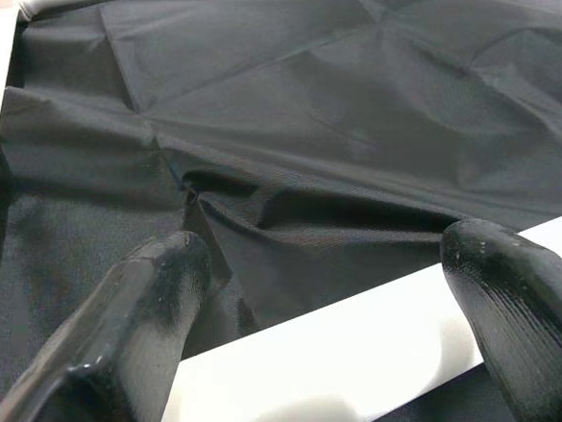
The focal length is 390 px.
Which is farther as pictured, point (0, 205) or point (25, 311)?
point (0, 205)

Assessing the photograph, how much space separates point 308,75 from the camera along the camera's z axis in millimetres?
281

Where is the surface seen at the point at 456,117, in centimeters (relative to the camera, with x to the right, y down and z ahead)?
(10.4, -5.5, 22.7)

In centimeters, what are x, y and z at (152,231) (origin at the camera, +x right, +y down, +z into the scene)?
(-6.2, 1.0, 19.0)

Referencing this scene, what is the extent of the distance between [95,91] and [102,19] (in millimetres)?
159

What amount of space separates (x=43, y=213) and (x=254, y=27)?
247mm

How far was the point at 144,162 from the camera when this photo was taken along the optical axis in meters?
0.223

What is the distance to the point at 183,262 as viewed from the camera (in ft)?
0.273

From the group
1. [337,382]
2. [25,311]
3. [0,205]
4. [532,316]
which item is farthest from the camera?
[0,205]

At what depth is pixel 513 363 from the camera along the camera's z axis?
7.1cm

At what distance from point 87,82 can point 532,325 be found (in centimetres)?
32.9

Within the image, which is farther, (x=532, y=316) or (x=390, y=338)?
(x=390, y=338)

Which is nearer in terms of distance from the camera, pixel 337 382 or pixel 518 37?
pixel 337 382

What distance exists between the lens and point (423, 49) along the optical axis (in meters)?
0.294

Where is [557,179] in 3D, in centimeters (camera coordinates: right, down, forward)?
(13.4, -1.5, 18.3)

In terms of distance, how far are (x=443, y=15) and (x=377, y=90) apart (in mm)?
140

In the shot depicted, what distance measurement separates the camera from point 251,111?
0.250 metres

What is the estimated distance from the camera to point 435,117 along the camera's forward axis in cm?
22.8

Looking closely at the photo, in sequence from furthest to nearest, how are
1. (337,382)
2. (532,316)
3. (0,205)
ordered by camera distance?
(0,205)
(337,382)
(532,316)

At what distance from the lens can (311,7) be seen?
1.213ft

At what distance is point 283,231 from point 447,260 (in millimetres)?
91

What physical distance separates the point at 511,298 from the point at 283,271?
0.104 m

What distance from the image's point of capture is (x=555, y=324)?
0.059 m
